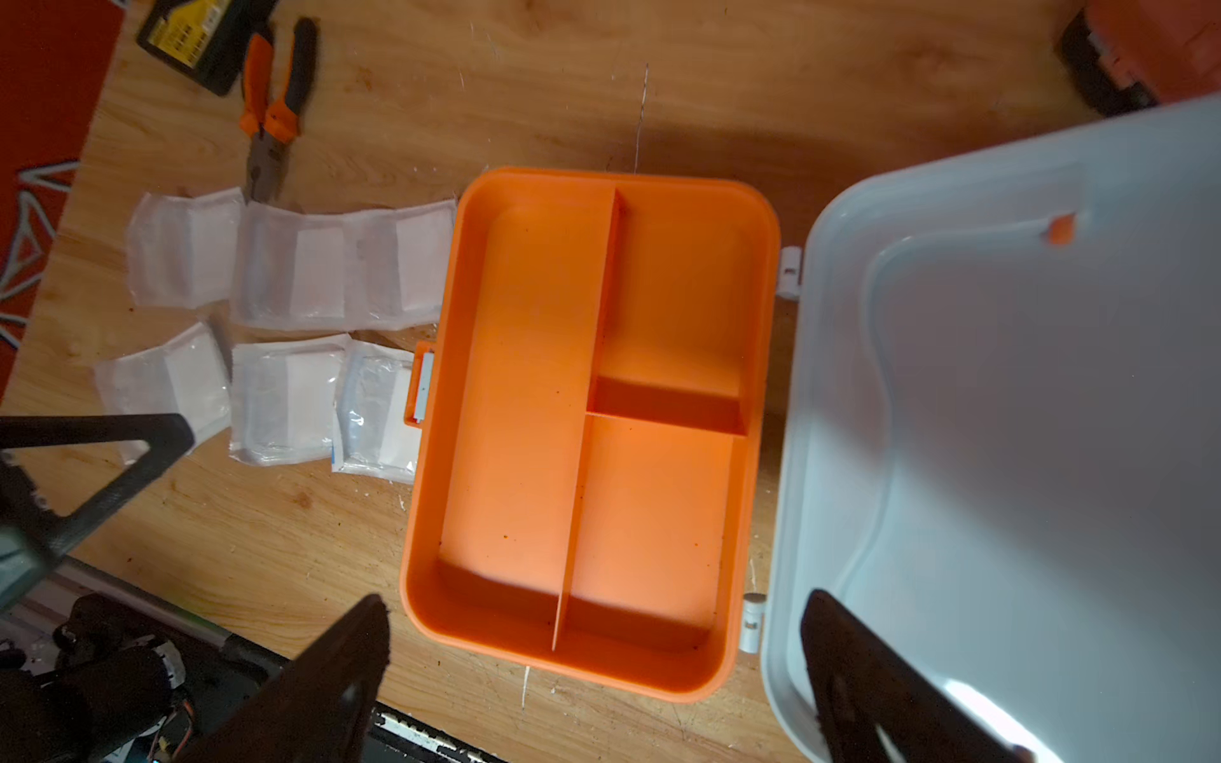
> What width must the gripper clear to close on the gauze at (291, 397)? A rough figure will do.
9 centimetres
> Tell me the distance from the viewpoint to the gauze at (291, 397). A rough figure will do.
36 centimetres
